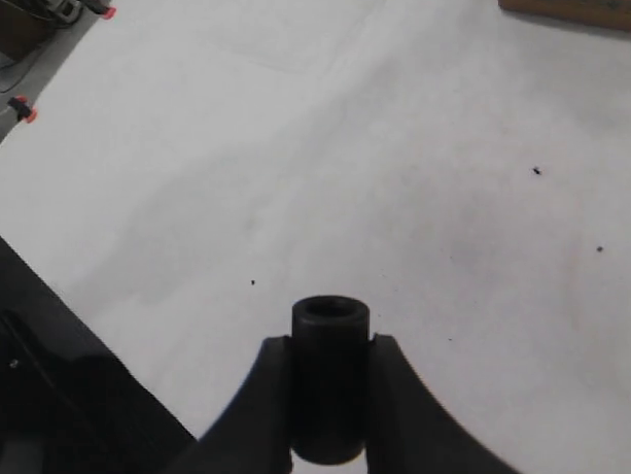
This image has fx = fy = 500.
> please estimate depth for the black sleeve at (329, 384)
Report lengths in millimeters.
About 107 millimetres
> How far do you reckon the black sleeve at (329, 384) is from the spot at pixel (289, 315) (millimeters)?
About 290 millimetres
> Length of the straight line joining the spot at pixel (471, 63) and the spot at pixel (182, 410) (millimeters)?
About 359 millimetres
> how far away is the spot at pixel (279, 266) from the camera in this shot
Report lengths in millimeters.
About 415 millimetres
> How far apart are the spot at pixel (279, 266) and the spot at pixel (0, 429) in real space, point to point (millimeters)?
About 276 millimetres
